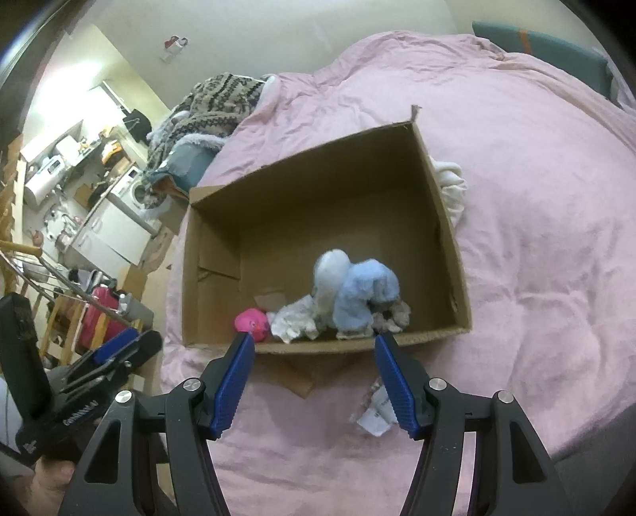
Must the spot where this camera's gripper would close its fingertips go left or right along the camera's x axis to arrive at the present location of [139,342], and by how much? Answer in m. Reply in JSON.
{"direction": "left", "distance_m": 0.132}

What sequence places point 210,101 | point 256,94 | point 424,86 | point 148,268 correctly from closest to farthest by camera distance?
point 424,86, point 210,101, point 256,94, point 148,268

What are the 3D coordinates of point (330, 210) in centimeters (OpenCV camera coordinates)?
(1.8, -8.3, 30.7)

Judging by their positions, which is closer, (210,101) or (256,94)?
(210,101)

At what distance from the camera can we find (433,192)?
0.567ft

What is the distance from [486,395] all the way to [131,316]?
5.778 feet

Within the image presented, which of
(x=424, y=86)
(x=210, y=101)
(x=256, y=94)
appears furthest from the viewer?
(x=256, y=94)

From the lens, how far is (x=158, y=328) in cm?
136.6

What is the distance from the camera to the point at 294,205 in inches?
12.25

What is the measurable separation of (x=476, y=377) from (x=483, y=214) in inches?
7.99

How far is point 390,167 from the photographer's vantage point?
235mm

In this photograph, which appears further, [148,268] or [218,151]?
[148,268]

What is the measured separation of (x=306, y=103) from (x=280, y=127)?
176 millimetres

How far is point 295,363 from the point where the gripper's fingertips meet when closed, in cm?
15.2

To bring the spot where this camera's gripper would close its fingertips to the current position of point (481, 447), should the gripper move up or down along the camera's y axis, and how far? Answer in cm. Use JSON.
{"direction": "down", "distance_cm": 2.4}

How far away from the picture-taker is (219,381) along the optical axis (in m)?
0.08

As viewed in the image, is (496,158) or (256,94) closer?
(496,158)

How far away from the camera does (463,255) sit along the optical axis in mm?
244

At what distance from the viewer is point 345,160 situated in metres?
0.23

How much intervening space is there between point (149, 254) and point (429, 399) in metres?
2.85

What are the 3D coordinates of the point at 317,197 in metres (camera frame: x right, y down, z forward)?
(0.001, -0.097, 0.294)

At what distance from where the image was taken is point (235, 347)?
0.10m

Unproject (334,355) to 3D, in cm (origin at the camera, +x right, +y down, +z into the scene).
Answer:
(1.9, 8.7, 25.4)

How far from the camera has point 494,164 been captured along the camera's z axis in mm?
277

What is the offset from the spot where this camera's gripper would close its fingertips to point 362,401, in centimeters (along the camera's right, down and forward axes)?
(4.3, 8.6, 8.1)

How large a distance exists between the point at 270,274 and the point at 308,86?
3.996 ft

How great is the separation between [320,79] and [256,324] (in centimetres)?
137.2
